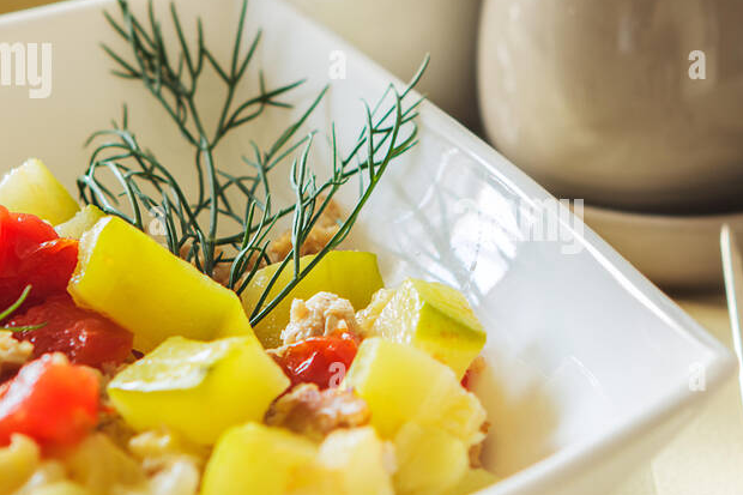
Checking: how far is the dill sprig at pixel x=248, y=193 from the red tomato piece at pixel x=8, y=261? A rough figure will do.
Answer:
5 centimeters
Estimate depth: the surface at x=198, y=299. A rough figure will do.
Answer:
39 centimeters
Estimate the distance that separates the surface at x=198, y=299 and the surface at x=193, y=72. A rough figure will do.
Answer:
9 centimeters
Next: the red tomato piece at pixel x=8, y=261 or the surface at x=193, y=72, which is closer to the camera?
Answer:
The red tomato piece at pixel x=8, y=261
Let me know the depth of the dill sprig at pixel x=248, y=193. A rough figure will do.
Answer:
42 centimeters
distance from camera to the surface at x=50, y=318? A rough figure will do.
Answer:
39 centimeters
